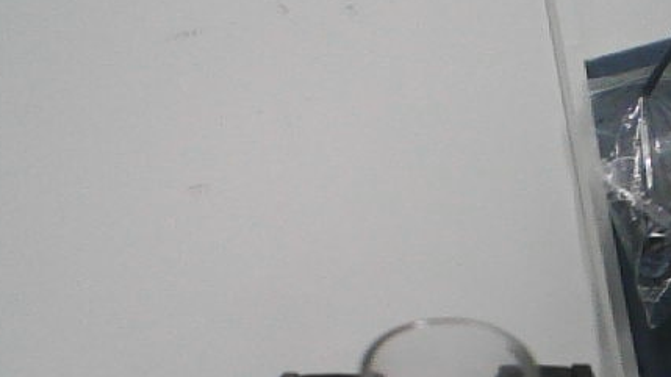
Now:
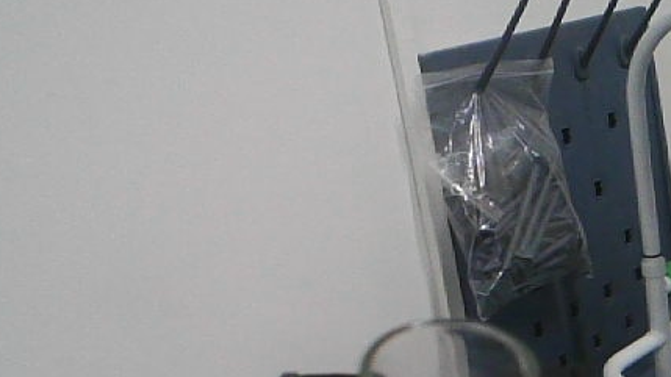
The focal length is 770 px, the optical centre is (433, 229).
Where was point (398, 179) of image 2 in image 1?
[563, 184]
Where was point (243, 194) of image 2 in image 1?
[420, 200]
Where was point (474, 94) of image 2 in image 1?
[641, 98]
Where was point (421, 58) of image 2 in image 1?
[588, 63]
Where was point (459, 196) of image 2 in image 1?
[626, 201]
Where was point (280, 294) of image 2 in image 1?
[453, 297]
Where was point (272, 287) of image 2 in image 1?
[446, 289]
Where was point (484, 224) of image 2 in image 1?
[653, 230]
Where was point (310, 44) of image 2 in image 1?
[482, 54]
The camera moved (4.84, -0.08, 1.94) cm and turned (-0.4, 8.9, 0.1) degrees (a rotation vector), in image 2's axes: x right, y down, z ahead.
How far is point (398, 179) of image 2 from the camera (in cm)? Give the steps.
Same point in image 1: (563, 184)
Lens distortion: small
Without the rotation = (563, 184) rotated by (0.4, -8.9, -0.1) degrees = (442, 179)
Disparity in x = 442 − 398 = 44 px
Pixels from centre = 442 − 433 = 9 px
Depth = (focal length × move right − pixels from centre × move ahead) / disparity = (770 × 4.84 − 9 × 1.94) / 44 = (3726.8 − 17.46) / 44 = 3709.34 / 44 = 84.3 cm
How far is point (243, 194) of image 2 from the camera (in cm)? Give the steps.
Same point in image 1: (420, 200)
Lens distortion: small
Without the rotation = (420, 200) rotated by (0.4, -8.9, -0.1) degrees = (299, 194)
Disparity in x = 299 − 243 = 56 px
Pixels from centre = 299 − 433 = -134 px
Depth = (focal length × move right − pixels from centre × move ahead) / disparity = (770 × 4.84 − (-134) × 1.94) / 56 = (3726.8 − (-259.96)) / 56 = 3986.76 / 56 = 71.2 cm
